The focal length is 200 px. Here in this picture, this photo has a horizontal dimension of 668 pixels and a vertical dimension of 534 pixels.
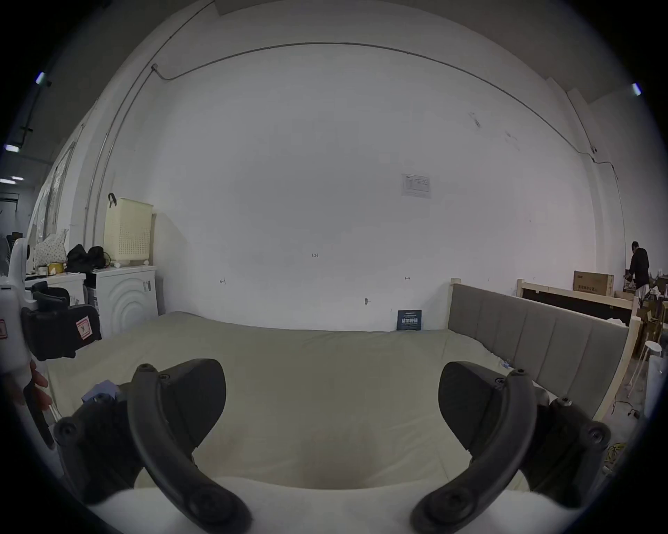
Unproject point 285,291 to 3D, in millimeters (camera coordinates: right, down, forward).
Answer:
(-310, 153, 1230)

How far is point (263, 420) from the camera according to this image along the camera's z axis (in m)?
0.412

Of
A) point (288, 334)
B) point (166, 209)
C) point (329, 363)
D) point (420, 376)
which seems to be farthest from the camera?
point (166, 209)

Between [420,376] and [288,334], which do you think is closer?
[420,376]

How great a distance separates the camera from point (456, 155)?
1214 millimetres

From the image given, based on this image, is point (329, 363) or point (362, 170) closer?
point (329, 363)

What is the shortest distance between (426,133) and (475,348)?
4.944ft

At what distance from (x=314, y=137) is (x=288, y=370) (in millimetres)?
1398

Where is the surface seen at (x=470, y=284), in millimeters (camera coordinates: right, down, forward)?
(1025, 126, 1259)

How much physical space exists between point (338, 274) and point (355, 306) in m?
0.239

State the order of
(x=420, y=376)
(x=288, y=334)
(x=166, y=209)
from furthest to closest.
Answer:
1. (x=166, y=209)
2. (x=288, y=334)
3. (x=420, y=376)

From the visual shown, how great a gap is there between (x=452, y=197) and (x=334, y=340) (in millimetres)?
1281

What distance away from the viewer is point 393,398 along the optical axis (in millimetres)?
532

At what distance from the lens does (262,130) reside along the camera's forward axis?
3.841 ft

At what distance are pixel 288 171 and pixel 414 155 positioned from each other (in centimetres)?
90.3

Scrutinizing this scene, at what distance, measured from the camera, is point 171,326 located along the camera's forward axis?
901 millimetres

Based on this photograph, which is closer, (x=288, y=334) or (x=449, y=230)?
(x=288, y=334)

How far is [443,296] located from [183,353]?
157.7cm

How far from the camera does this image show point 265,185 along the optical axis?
119.7cm

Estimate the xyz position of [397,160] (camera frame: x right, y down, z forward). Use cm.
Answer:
(44.3, -74.5, 120.8)

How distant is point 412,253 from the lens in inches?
48.82

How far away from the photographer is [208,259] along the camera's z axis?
121.2 cm

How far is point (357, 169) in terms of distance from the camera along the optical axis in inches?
47.47
